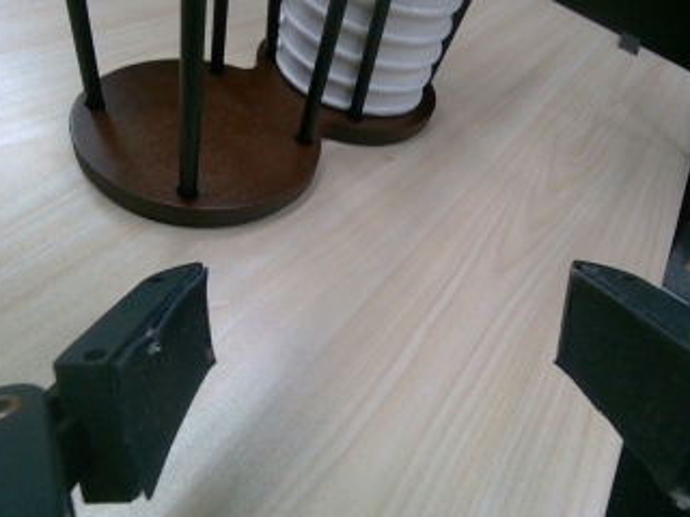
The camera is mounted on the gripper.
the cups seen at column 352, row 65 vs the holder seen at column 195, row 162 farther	The cups.
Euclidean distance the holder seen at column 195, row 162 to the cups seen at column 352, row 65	10.0 centimeters.
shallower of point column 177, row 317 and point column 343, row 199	Point column 177, row 317.
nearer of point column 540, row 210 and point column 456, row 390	Point column 456, row 390.
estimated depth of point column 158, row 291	8.3 centimeters.
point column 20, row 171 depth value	18.1 centimeters.
